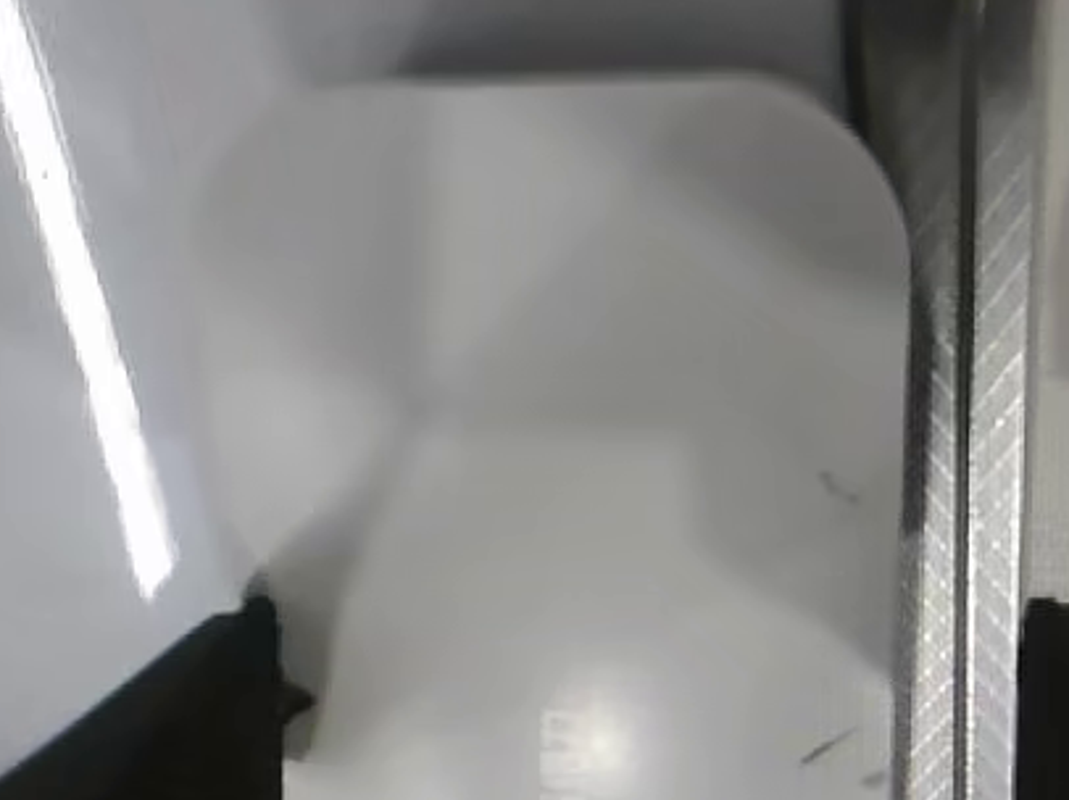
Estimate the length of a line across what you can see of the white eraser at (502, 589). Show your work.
Actual size ≈ 5.8 cm
Edges: (272, 589), (896, 589)
Size in pixels = 896 - 272 = 624 px
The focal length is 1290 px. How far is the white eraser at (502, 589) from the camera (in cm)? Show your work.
Depth = focal length * actual size / size in pixels = 1290 * 5.8 / 624 = 12.0 cm
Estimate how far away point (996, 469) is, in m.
0.149
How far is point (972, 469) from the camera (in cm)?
14.8
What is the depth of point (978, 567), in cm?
15.3
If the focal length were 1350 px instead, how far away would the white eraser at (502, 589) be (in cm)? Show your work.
Depth = focal length * actual size / size in pixels = 1350 * 5.8 / 624 = 12.5 cm
